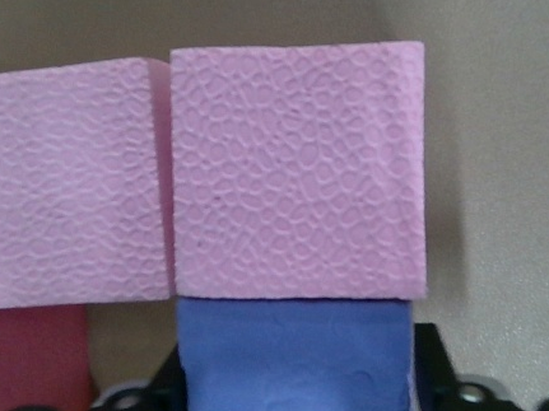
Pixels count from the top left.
[request] In the camera image, which way should you not move to go from the pink block at 298,140 toward the red block at 1,360, left or right?
[reply] right
[request] In the camera image, if the gripper moves a little to the right, is it moving away from or toward the red block at 1,360?
[reply] away from
[request] In top-left-origin pixel coordinates, is the y of the pink block at 298,140 minus the y of the red block at 1,360 positive or negative?
[reply] negative
